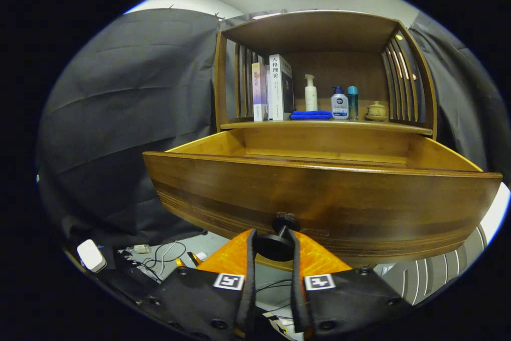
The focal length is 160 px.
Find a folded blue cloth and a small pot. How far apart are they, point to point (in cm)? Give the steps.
Folded blue cloth: at (310, 114), depth ≈ 50.3 cm
Small pot: at (377, 110), depth ≈ 46.6 cm
Offset across the image ≈ 24.4 cm
Depth offset = 50.3 - 46.6 = 3.7 cm
Straight-line distance = √(offset across the image² + depth offset²) = √(24.4² + 3.7²) = 24.7 cm
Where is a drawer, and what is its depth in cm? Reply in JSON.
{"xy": [323, 195], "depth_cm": 13.6}
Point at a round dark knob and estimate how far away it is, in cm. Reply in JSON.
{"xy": [276, 244], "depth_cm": 12.3}
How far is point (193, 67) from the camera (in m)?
0.789
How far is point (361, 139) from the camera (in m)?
0.393
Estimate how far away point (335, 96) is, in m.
0.496
